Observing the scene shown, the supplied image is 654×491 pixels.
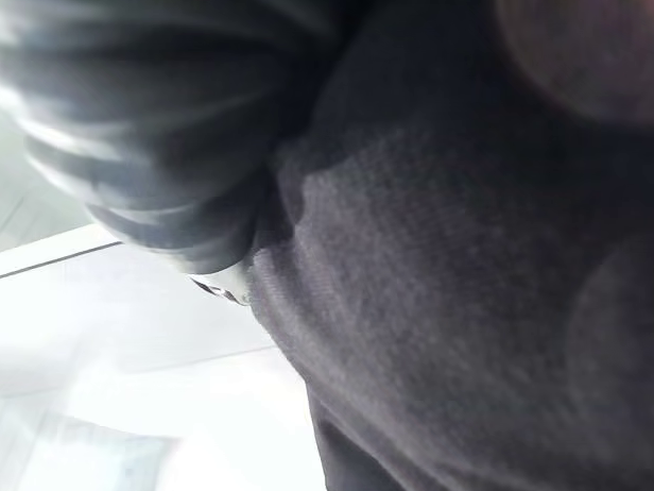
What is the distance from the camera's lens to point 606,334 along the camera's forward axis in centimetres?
7.0

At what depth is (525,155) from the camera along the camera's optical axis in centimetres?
7.5

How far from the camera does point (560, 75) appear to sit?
76 mm

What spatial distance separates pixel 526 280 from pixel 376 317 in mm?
60

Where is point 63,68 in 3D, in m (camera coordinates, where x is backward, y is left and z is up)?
(-0.043, 0.035, 0.024)

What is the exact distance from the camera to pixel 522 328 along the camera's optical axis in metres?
0.098

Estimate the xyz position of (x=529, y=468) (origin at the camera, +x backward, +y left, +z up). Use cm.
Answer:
(-7.4, -4.8, -5.2)

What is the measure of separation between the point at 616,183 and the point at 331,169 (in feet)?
0.194

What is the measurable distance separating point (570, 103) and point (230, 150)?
7.7 centimetres

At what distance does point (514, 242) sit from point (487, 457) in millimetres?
55

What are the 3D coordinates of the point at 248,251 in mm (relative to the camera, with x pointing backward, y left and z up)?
(-76, 19, -1)

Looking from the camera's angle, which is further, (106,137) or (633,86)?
(633,86)

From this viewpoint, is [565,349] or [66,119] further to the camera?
[565,349]

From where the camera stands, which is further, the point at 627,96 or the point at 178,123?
the point at 627,96

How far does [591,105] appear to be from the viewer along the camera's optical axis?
75mm

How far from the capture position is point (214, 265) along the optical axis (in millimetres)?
74

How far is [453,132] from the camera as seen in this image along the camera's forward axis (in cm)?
6.9

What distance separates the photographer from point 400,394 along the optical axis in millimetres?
64

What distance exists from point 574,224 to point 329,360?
6.2cm

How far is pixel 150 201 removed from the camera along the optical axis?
2.42 inches
